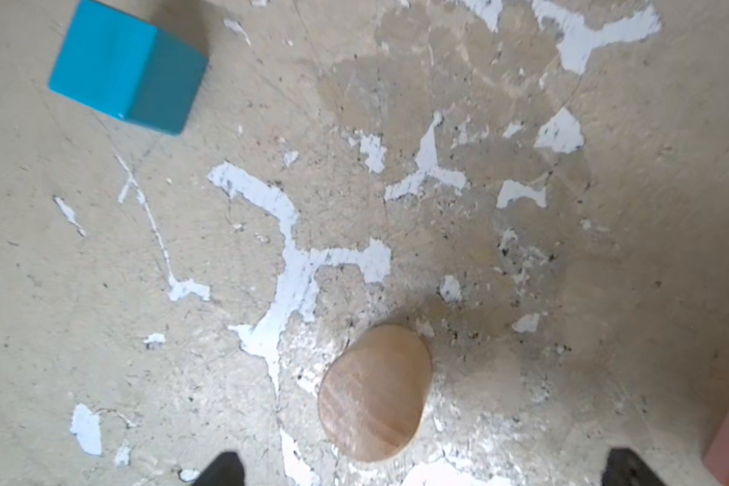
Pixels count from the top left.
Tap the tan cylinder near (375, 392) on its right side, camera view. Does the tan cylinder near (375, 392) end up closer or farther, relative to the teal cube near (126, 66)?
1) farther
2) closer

2)

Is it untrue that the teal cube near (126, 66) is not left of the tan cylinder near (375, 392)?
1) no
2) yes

2)

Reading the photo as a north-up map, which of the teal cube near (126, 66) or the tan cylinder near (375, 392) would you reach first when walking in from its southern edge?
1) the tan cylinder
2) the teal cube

1)

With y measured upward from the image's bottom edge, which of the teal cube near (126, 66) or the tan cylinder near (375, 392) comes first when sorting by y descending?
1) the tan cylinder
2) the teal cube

2)

